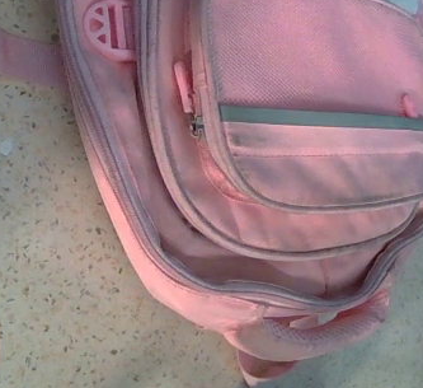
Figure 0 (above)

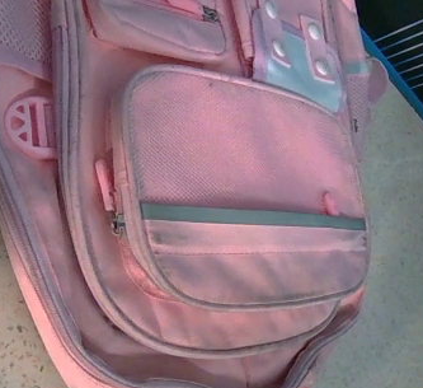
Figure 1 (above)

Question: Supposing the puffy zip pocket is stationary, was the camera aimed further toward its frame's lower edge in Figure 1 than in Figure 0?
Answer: no

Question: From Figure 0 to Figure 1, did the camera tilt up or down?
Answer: up

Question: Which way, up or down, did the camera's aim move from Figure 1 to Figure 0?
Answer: down

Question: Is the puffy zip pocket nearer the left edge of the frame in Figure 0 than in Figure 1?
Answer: no

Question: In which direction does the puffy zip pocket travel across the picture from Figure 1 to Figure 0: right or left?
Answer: right

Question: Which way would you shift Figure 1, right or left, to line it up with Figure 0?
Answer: right

